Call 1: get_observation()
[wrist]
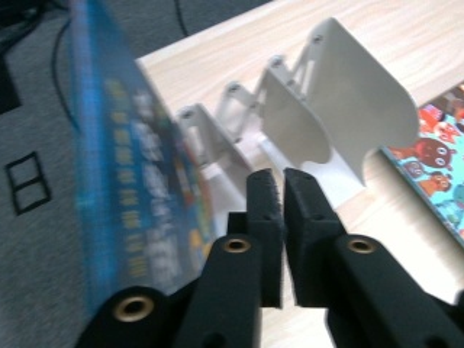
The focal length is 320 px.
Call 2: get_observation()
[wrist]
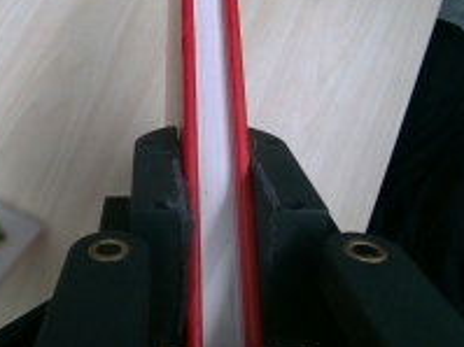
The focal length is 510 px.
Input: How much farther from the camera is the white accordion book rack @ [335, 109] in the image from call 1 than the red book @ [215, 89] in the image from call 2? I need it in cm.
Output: 27.7
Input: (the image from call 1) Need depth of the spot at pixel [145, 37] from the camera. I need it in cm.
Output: 134.9
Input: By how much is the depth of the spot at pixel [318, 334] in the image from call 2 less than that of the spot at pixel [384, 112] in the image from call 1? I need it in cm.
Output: 21.3
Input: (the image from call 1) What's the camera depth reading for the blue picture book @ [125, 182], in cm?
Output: 13.6
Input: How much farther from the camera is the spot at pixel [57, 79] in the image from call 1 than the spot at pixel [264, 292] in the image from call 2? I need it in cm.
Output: 118.9
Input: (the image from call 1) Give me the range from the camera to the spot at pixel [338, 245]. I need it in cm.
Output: 7.1
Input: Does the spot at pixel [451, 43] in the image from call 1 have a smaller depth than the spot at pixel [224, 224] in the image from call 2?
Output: Nope.
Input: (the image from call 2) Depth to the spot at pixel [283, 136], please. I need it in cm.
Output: 38.4
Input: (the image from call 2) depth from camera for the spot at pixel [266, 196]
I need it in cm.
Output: 8.4
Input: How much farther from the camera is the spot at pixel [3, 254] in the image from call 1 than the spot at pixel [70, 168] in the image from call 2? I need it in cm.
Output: 69.1
